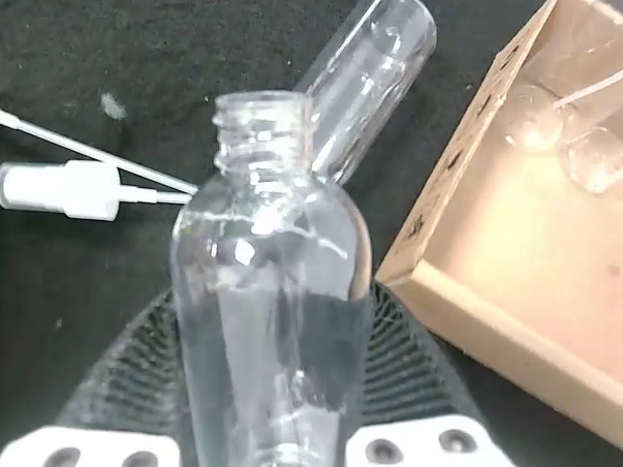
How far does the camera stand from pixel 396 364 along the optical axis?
0.402 ft

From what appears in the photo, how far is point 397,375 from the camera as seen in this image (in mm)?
119

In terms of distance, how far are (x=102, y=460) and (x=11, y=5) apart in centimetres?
20.4

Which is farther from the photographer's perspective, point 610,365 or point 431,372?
point 610,365

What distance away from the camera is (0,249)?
0.182m

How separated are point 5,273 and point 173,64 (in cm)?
10.9

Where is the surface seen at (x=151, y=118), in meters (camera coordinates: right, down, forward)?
(-0.068, -0.049, 0.199)

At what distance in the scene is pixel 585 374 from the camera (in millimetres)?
152

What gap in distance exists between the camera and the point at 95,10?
206 millimetres

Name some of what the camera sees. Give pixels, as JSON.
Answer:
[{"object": "clear bottle", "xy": [272, 266]}]

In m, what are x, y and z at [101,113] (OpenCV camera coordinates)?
(-0.089, -0.051, 0.197)

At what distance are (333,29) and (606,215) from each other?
6.09 inches

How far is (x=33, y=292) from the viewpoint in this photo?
0.180 meters

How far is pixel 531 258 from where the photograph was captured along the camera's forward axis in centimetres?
20.9

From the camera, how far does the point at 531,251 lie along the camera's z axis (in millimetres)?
210

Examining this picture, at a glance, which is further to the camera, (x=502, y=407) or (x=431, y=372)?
(x=502, y=407)

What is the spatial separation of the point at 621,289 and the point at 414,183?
10.5 centimetres

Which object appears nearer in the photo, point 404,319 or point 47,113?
point 404,319
